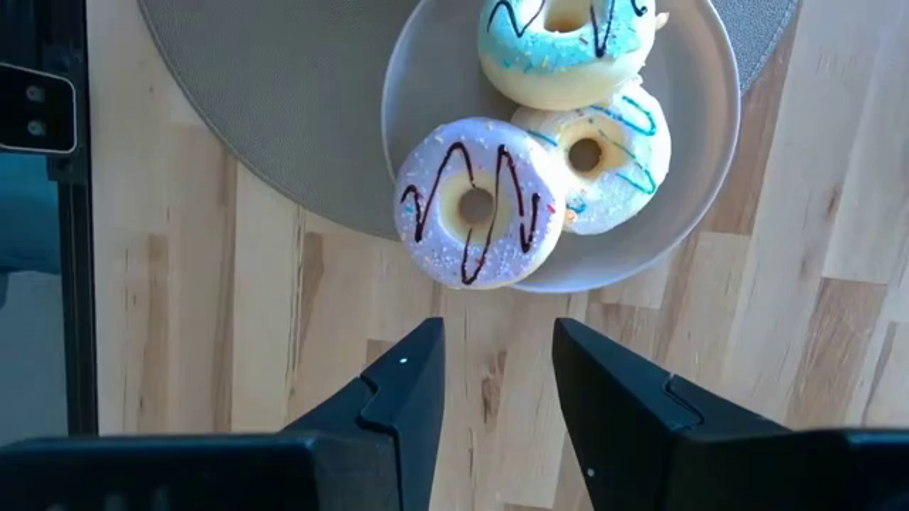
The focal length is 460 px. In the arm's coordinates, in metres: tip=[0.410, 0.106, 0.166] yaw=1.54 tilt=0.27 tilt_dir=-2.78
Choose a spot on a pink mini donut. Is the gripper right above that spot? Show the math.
Pink mini donut: at (477, 243)
Spot straight below the gripper: (507, 271)
Error right in the image ≈ -0.014 m
Error up in the image ≈ 0.014 m
Image right, in the arm's axes = (cos(yaw), sin(yaw)) = (cos(1.54), sin(1.54)) = (0.031, 1.000)
Image up, in the arm's axes = (-sin(yaw), cos(yaw)) = (-1.000, 0.031)
Move = error right * image right + error up * image up = -0.014 * (0.031, 1.000) + 0.014 * (-1.000, 0.031) = (-0.014, -0.014) m
New position = tip + move = (0.410, 0.106) + (-0.014, -0.014) = (0.396, 0.092) m
Distance to move = sqrt((-0.014)^2 + (-0.014)^2) = 0.01980 m
Lined up (within 0.02 m)? 0.01980 < 0.02, so yes
